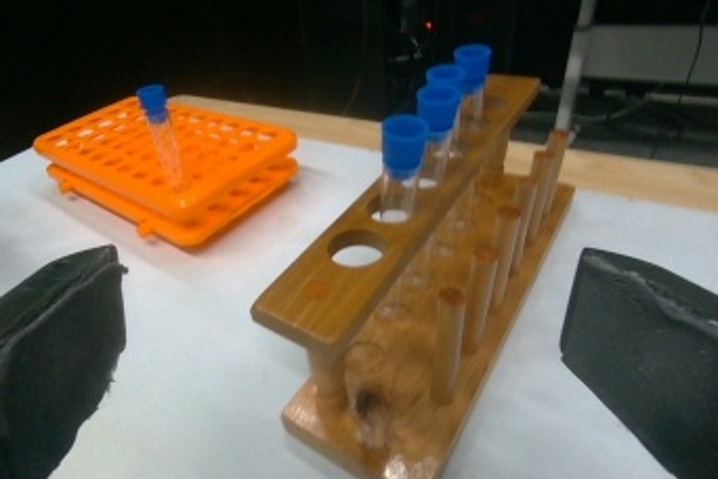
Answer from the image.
Carrying the blue cap at [406, 129] to the orange rack at [238, 164] means a horizontal move to the left in the frame.
Pushing the orange rack at [238, 164] to the blue cap at [406, 129] moves it, in depth from the camera, closer
